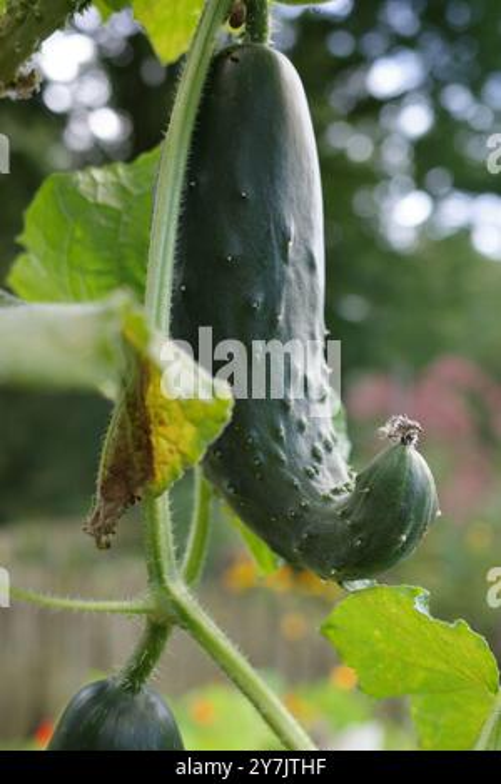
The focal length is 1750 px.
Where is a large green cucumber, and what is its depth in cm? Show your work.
Pixel: (283, 304)
Endpoints: (222, 54), (338, 574)
Span in pixels = √((338 − 222)² + (574 − 54)²) = 533 px
Physical span ≈ 18.1 cm
Depth = focal length × physical span / span in pixels = 1750 × 18.1 / 533 = 59.4 cm
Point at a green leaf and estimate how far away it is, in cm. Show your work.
Pixel: (87, 234)
Endpoints: (25, 299), (157, 149)
Span in pixels = √((157 − 25)² + (299 − 149)²) = 200 px
Physical span ≈ 8.8 cm
Depth = focal length × physical span / span in pixels = 1750 × 8.8 / 200 = 77.0 cm
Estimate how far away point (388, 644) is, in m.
0.620
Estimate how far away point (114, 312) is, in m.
0.453
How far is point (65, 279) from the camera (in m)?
0.784
